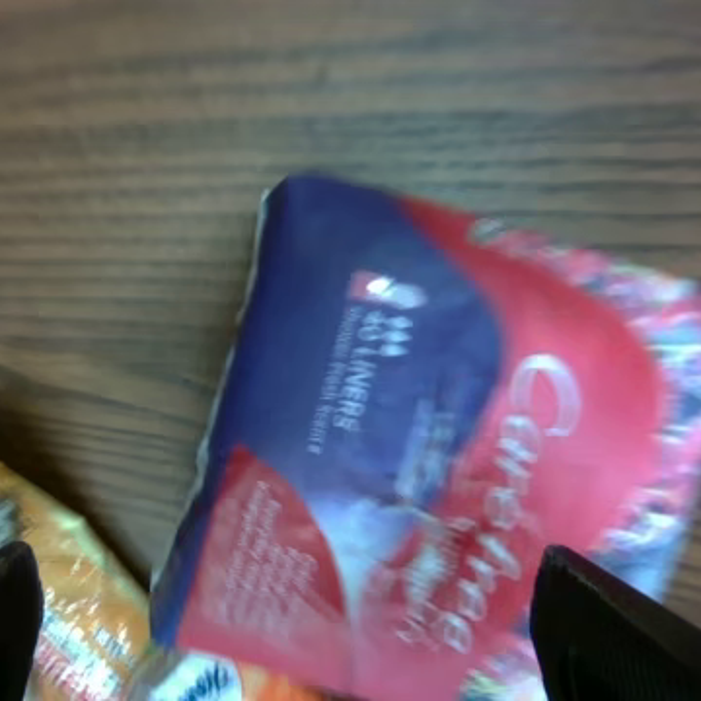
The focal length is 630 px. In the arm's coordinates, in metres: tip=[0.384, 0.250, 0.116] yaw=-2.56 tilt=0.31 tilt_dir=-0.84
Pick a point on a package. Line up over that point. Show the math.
Package: at (479, 378)
Where the gripper would land: (295, 460)
Gap right in the picture ≈ 0.043 m
Gap up in the picture ≈ 0.021 m
Picture right, in the arm's axes = (cos(yaw), sin(yaw)) = (cos(-2.56), sin(-2.56)) = (-0.836, -0.549)
Picture up, in the arm's axes = (-sin(yaw), cos(yaw)) = (0.549, -0.836)
Move = gap right × picture right + gap up × picture up = 0.043 × (-0.836, -0.549) + 0.021 × (0.549, -0.836) = (-0.024, -0.041) m
Target = tip + move = (0.384, 0.250) + (-0.024, -0.041) = (0.360, 0.209) m
Distance to move = √((-0.024)² + (-0.041)²) = 0.048 m
Lined up before moving (within 0.02 m)? 0.048 ≥ 0.02, so no
